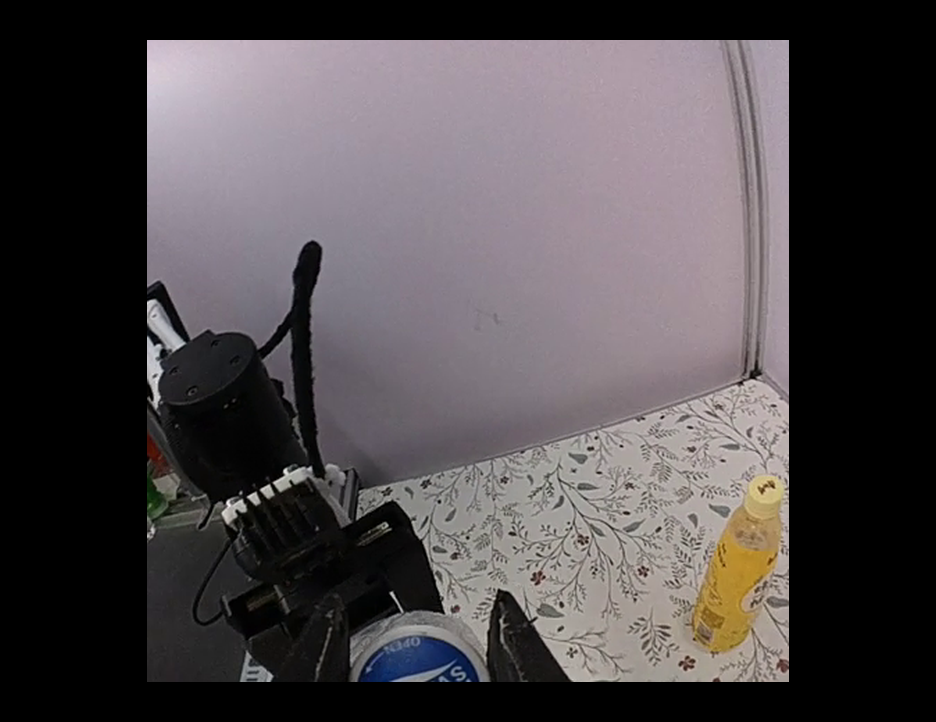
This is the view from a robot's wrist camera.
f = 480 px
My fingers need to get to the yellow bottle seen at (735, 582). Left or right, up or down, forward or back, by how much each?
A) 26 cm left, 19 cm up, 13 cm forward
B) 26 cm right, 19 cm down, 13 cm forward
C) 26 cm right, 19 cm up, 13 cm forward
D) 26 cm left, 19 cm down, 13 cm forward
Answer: B
